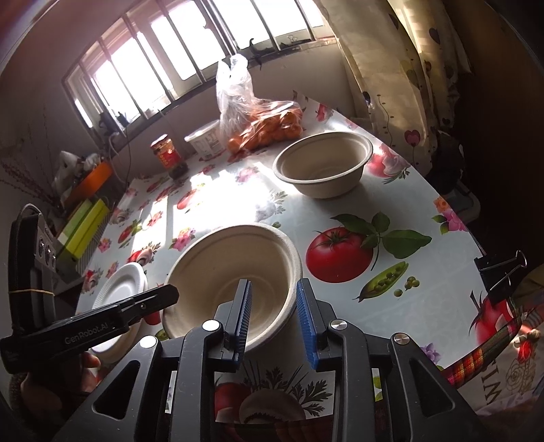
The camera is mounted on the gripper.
1. Is it the case that the point at (293, 321) is closer to the camera than the point at (314, 181)?
yes
2. Need depth of the point at (316, 256) from the camera.
211 mm
3. Estimate the distance between the camera and the point at (323, 318).
79 mm
4. How far is the point at (181, 358) from me, looking through this camera?
54 mm
